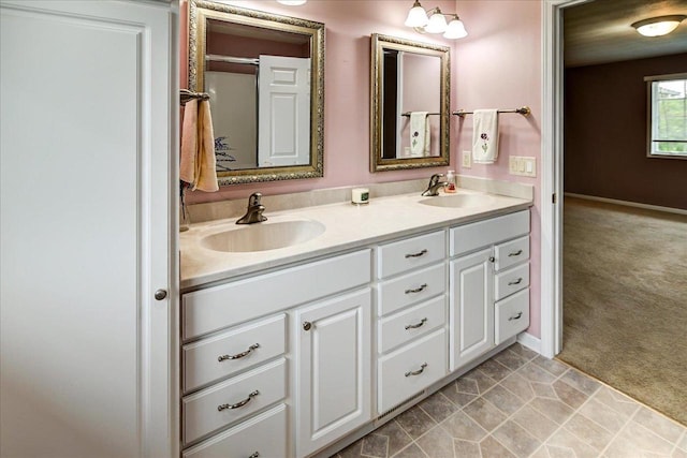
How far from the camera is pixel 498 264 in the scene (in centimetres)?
214

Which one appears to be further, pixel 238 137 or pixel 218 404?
pixel 238 137

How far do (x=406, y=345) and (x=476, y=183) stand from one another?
4.29 ft

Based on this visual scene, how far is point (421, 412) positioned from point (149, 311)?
133cm

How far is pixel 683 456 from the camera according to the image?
1.57 metres

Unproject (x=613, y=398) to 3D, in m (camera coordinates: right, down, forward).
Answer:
(1.27, 0.80, 1.94)

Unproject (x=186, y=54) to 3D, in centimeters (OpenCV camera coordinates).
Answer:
(-64, -71, 166)

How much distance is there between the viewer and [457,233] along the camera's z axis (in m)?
1.88

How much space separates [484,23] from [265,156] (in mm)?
1591

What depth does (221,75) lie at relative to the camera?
1.75 m

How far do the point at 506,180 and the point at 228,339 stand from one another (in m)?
1.90

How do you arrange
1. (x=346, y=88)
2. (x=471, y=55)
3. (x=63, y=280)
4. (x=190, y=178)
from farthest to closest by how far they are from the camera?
(x=471, y=55), (x=346, y=88), (x=190, y=178), (x=63, y=280)

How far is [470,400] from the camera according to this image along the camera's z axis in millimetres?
1940

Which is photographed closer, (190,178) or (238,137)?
(190,178)

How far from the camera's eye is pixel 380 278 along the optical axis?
5.27 ft

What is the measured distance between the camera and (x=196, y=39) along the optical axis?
1.66 m

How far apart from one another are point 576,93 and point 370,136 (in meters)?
6.76

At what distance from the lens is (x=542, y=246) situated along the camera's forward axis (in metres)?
2.28

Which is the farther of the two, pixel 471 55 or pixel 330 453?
pixel 471 55

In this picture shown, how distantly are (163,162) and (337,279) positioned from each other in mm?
708

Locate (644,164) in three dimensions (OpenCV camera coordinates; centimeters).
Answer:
(484, -103, 659)

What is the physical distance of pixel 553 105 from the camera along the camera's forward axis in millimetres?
2162

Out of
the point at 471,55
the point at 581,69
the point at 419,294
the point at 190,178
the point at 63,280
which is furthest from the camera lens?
the point at 581,69
